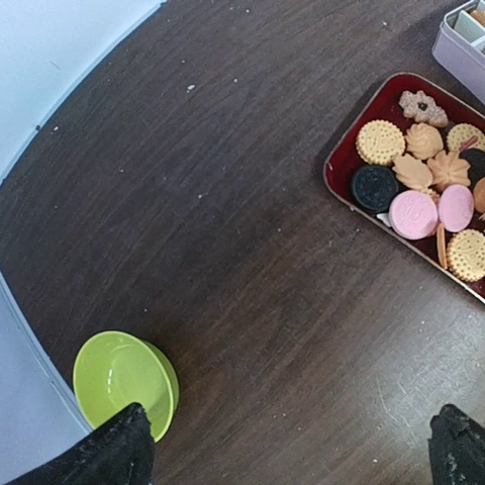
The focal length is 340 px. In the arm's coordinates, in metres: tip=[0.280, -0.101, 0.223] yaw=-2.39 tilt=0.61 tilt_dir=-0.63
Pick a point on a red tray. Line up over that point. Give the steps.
Red tray: at (345, 161)
Where the gripper would land: (321, 350)
Offset right in the picture ≈ 0.025 m
Offset up in the picture ≈ 0.179 m
Picture right, in the arm's axes = (cos(yaw), sin(yaw)) = (cos(-2.39), sin(-2.39)) = (-0.731, -0.683)
Picture up, in the arm's axes = (-sin(yaw), cos(yaw)) = (0.683, -0.731)
Move = offset right × picture right + offset up × picture up = 0.025 × (-0.731, -0.683) + 0.179 × (0.683, -0.731) = (0.104, -0.148) m
Target = tip + move = (0.280, -0.101) + (0.104, -0.148) = (0.384, -0.249) m
Length of the move = √(0.104² + (-0.148)²) = 0.181 m
Lined up before moving (within 0.02 m)? 0.181 ≥ 0.02, so no
